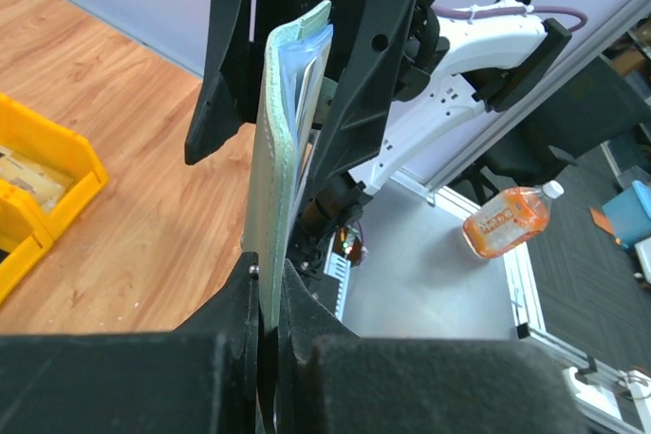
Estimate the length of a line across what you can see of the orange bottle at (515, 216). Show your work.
Actual span ~ 10.7 cm
Edge pixels: (501, 192), (530, 239)
Span in the image = sqrt((530 - 501)**2 + (239 - 192)**2) = 55 px
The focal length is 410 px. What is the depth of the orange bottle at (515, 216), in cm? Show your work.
Distance from the camera = focal length * actual span / span in the image = 410 * 10.7 / 55 = 79.8 cm
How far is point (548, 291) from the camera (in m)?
2.46
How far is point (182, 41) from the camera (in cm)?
86.9
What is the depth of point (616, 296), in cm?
276.6
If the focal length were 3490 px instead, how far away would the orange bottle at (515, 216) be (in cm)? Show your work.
Distance from the camera = focal length * actual span / span in the image = 3490 * 10.7 / 55 = 679.0 cm
